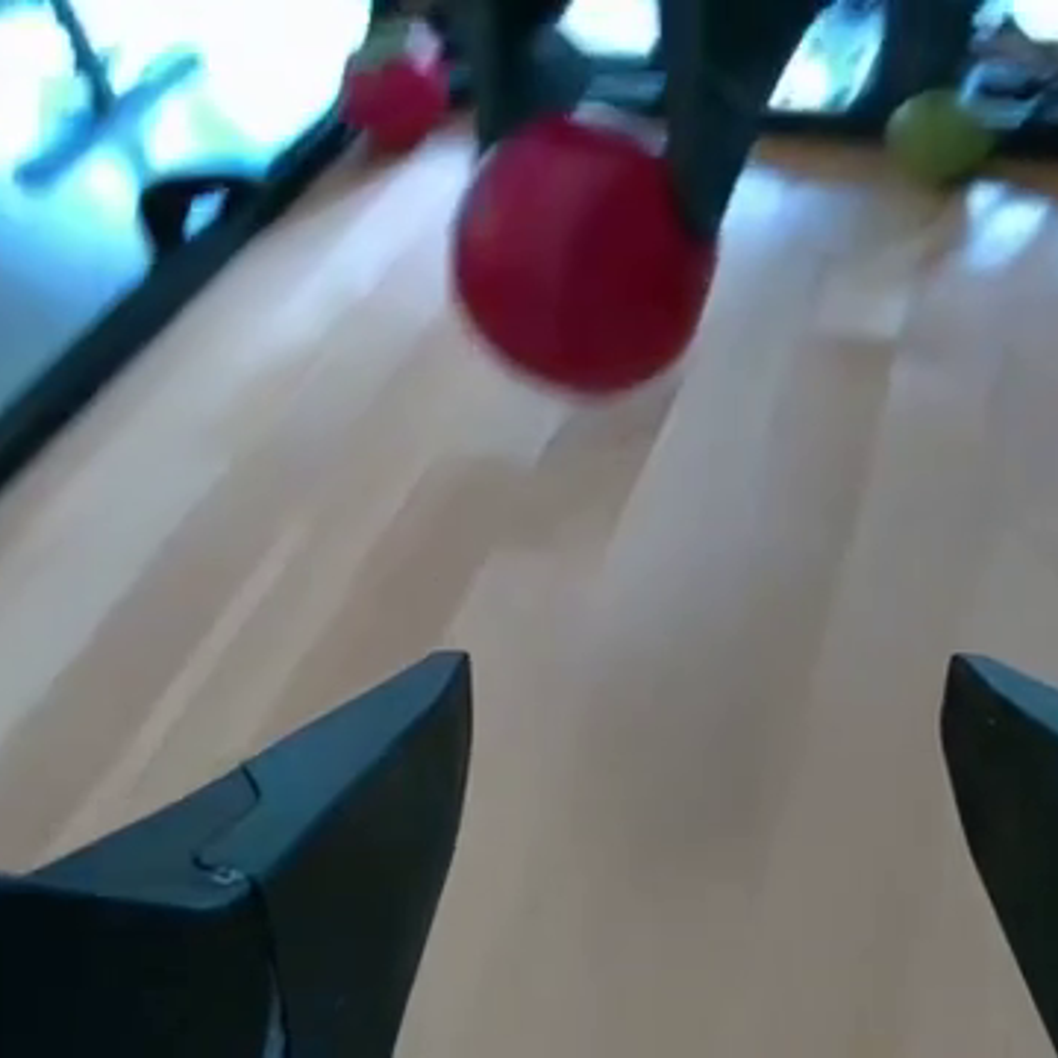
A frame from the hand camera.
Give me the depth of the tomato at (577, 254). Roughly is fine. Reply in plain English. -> Measured from the camera, the tomato at (577, 254) is 22 cm away.
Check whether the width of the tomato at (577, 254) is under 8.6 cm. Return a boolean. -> True
